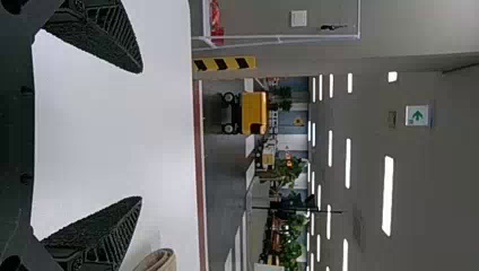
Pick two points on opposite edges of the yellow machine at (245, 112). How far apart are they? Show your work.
Real size ≈ 69.6 cm
Opposite edges: (245, 93), (245, 133)
Size in pixels = 133 − 93 = 40 px
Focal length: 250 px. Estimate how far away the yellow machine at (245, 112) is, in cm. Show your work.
Distance from the camera = focal length × real size ÷ size in pixels = 250 × 69.6 ÷ 40 = 435.0 cm
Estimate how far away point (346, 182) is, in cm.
617.5
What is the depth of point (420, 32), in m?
1.85
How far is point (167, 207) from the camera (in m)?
0.50
